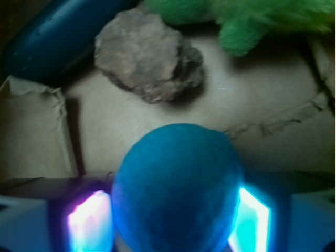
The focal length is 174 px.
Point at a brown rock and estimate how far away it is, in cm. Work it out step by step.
Pixel: (146, 52)
Opposite edges: (108, 22), (182, 91)
Apparent span = sqrt((182 - 108)**2 + (91 - 22)**2) = 101 px
Real span ~ 3.0 cm
Distance = focal length * real span / apparent span = 174 * 3.0 / 101 = 5.2 cm
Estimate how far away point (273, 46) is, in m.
0.062
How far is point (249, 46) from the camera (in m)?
0.048
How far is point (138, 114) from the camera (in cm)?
7.4
